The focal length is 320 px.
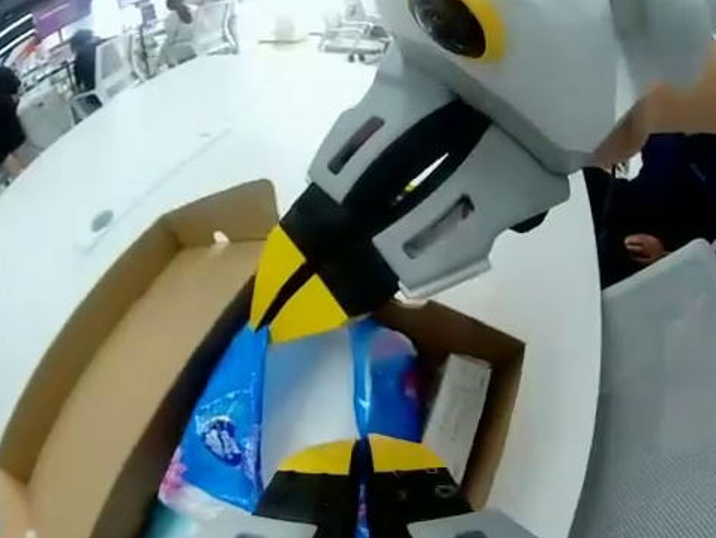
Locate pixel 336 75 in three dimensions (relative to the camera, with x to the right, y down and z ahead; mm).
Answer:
(-49, -442, 628)

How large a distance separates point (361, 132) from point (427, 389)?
5.55 inches

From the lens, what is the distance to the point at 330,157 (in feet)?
0.37

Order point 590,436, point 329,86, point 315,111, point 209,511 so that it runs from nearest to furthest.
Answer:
point 209,511 → point 590,436 → point 315,111 → point 329,86

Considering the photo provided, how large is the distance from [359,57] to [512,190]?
2961 mm

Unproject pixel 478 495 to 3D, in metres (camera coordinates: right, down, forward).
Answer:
(0.057, 0.105, 0.113)

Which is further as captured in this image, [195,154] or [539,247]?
[195,154]

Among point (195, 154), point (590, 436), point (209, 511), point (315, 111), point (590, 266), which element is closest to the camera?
point (209, 511)

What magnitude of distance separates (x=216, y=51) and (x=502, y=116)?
3.20m

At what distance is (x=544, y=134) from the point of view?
63mm

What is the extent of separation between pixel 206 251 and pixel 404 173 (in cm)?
18.5

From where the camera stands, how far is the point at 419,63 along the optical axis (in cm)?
8.8

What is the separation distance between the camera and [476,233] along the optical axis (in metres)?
0.09

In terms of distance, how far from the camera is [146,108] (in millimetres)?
542

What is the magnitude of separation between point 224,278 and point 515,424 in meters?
0.24

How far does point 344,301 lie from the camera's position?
0.11 meters

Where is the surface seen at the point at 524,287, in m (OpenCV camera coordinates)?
(0.168, 0.016, 0.288)

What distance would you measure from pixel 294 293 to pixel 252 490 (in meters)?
0.08

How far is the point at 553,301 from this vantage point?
0.921 feet

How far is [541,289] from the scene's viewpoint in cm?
28.9

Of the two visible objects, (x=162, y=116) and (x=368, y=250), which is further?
(x=162, y=116)

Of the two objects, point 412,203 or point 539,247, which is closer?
point 412,203

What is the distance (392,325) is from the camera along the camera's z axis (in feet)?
0.62
